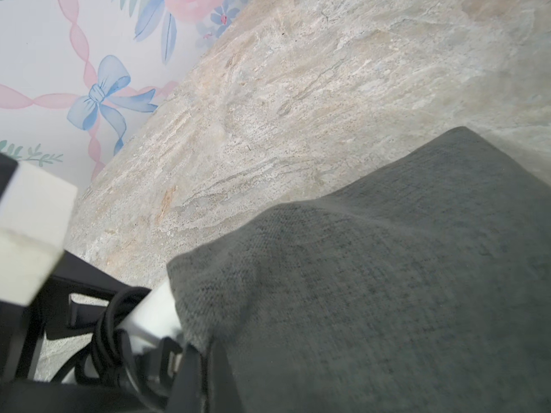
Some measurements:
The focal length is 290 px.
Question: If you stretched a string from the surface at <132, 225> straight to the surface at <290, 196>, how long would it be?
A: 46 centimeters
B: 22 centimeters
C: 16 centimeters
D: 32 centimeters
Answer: B

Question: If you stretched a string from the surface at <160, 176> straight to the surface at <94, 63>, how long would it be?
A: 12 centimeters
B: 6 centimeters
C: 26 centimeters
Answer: C

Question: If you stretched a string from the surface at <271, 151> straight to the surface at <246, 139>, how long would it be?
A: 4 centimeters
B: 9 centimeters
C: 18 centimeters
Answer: A

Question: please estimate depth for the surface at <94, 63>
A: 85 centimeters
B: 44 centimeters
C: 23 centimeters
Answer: B

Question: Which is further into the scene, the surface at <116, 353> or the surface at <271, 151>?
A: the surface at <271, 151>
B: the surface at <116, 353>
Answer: A

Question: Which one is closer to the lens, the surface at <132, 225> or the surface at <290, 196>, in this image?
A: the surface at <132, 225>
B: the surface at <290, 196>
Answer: B

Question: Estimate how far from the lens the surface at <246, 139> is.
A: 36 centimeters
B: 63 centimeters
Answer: A

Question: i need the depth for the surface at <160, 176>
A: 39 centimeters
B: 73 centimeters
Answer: A

